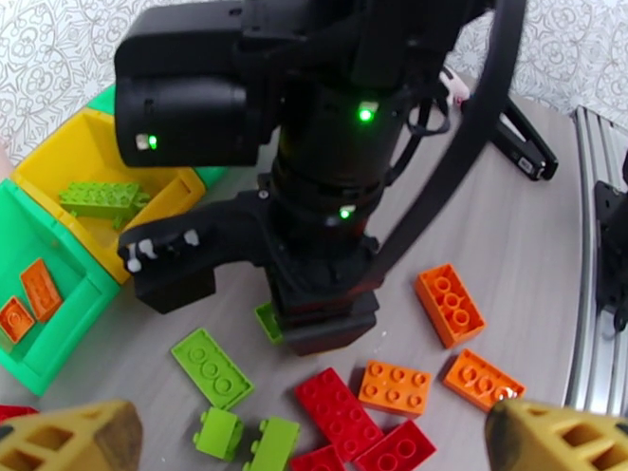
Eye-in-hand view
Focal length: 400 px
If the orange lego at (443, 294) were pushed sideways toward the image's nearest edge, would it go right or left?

right

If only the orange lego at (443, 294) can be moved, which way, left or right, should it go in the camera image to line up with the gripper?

left

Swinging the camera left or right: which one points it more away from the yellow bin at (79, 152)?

right

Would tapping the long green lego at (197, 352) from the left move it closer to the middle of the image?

yes

